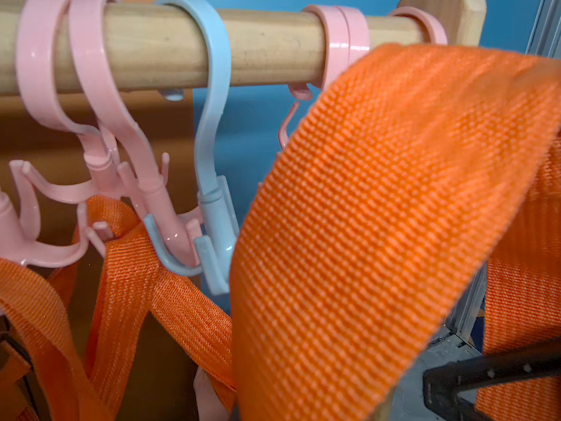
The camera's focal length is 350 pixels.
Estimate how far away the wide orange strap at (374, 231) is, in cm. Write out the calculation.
True size ≈ 8.9 cm
Edge pixels: (235, 378), (539, 58)
Size in pixels = sqrt((539 - 235)^2 + (378 - 58)^2) = 441 px
Distance = focal length * true size / size in pixels = 350 * 8.9 / 441 = 7.1 cm
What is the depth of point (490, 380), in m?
0.161
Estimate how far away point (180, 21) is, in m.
0.122
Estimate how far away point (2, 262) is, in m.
0.146
